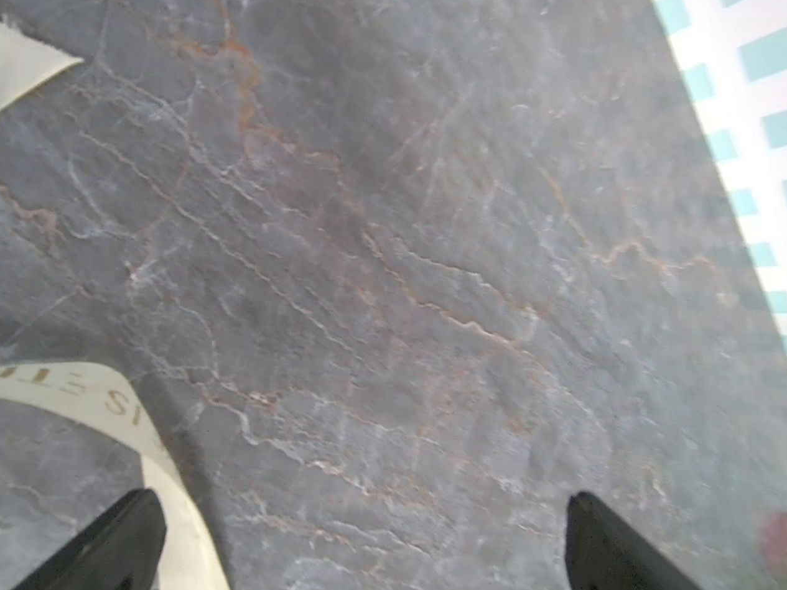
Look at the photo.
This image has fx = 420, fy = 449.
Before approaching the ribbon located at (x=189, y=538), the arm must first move 0.054 m to the left and 0.042 m down.
